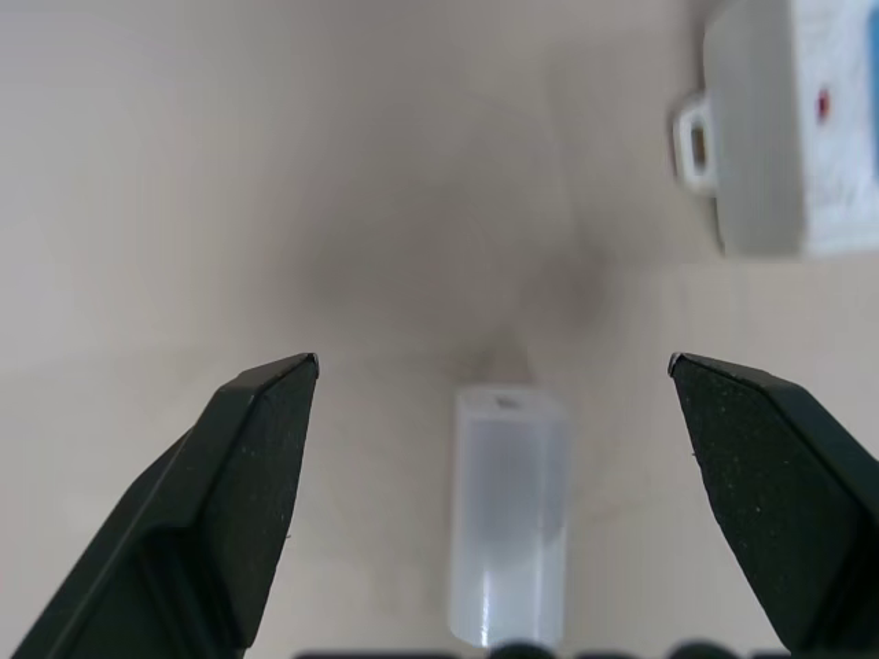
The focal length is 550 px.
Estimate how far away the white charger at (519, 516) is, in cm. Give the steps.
Real size ≈ 2.7 cm
Endpoints: (452, 514), (568, 518)
Size in the image = √((568 − 452)² + (518 − 514)²) = 116 px
Distance from the camera = focal length × real size ÷ size in the image = 550 × 2.7 ÷ 116 = 12.8 cm
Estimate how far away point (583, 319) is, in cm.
13.2
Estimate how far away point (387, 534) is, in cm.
13.1
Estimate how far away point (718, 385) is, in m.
0.087
